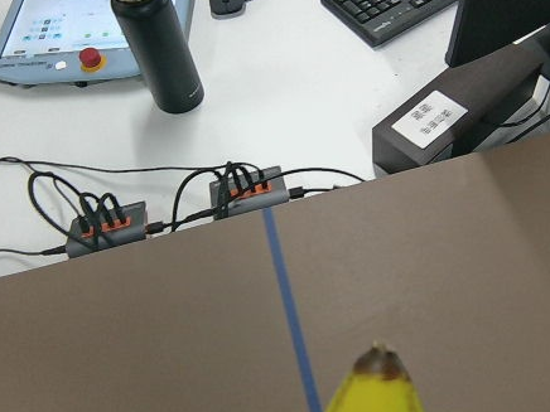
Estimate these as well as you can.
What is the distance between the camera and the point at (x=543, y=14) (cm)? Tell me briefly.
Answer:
Depth: 62.2 cm.
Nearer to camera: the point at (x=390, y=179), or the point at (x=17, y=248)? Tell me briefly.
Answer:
Should be the point at (x=390, y=179).
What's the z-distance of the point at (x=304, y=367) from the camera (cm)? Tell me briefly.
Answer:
I'd say 51.2 cm.
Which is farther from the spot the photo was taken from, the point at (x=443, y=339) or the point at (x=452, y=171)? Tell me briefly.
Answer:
I think the point at (x=452, y=171).
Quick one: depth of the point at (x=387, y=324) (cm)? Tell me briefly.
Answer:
It's 52.1 cm away.
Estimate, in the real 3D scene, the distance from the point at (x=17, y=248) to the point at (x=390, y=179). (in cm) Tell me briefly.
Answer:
46.8 cm
